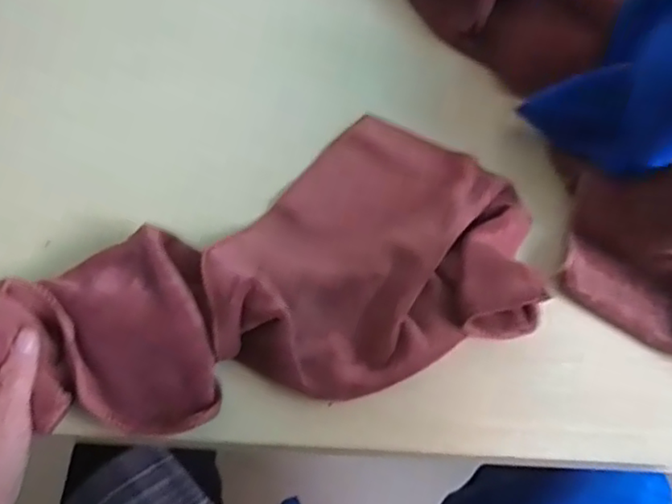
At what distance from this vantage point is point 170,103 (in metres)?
0.655

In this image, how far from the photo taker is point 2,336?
0.384 metres

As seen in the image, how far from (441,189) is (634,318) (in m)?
0.181

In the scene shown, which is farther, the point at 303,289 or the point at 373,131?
the point at 373,131

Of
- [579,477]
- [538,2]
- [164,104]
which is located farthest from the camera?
[164,104]

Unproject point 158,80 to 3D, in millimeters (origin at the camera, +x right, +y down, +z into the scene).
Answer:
(-192, -185, 645)

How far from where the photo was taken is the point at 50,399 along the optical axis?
40.0cm

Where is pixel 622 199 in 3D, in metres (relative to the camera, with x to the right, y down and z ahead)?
(0.230, -0.042, 0.507)

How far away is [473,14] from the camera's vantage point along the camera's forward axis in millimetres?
634

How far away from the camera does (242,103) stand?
28.03 inches

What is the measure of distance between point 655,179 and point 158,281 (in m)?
0.386

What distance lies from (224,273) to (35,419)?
0.159 m

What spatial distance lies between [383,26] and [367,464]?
2.383ft

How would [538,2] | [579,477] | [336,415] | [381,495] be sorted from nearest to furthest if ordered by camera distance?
[336,415], [579,477], [538,2], [381,495]

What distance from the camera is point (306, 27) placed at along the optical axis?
0.744m

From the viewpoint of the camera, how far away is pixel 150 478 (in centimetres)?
56.3

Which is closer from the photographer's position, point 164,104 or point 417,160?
point 417,160

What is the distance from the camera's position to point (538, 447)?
1.446ft

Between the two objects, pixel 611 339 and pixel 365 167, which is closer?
pixel 611 339

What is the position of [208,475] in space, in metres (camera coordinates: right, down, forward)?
(-0.148, 0.259, 0.696)

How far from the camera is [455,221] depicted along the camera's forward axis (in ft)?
1.658

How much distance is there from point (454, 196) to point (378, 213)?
68 millimetres

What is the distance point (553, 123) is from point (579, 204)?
72 millimetres
